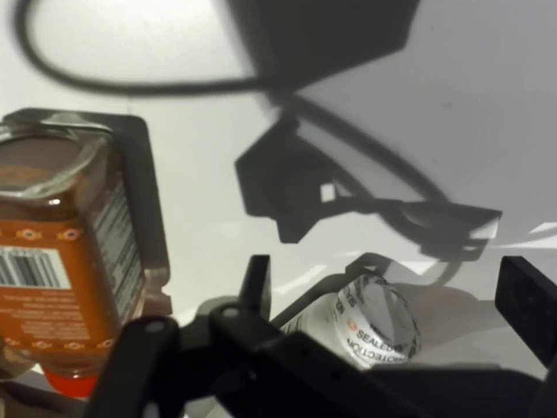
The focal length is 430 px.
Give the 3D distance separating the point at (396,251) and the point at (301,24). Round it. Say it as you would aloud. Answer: Eleven centimetres.
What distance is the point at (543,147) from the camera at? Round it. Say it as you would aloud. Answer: Fifteen centimetres.
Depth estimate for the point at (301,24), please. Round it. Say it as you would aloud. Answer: Thirteen centimetres.
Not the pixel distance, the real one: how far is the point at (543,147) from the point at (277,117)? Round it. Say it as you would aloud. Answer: Ten centimetres.
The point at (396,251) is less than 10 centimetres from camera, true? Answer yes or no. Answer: No.
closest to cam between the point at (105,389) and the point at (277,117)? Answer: The point at (105,389).
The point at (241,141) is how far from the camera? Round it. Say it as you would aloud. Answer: Sixteen centimetres.
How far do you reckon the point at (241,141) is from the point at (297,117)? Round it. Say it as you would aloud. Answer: Two centimetres.
